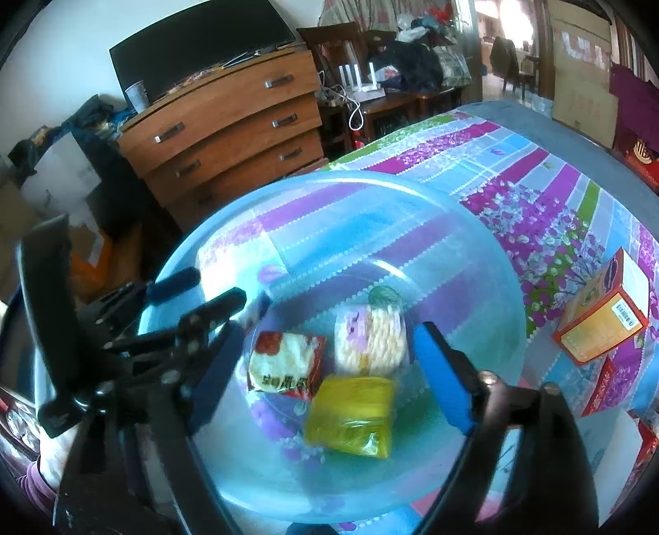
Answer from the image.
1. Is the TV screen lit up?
No, it's dark.
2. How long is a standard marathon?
About 42.2 kilometres
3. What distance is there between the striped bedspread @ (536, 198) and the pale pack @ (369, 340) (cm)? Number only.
45.8
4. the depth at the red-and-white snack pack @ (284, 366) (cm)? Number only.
24.9
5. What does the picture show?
A black gripper reaches over a clear bowl holding three small packs, on a colourful floral and striped cloth in a cluttered room with a wooden dresser and a TV.
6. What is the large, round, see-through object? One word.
Bowl
